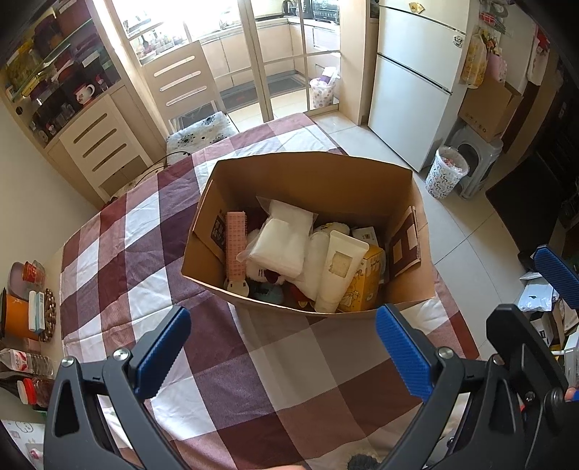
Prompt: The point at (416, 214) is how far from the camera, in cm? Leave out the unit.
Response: 21

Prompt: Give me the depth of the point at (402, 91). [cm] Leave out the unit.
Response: 98

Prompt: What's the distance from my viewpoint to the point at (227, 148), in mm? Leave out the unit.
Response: 499

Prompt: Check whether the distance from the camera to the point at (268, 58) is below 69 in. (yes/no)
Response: Yes

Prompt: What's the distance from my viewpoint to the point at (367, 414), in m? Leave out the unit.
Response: 0.24

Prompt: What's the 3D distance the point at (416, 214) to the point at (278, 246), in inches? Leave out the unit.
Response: 6

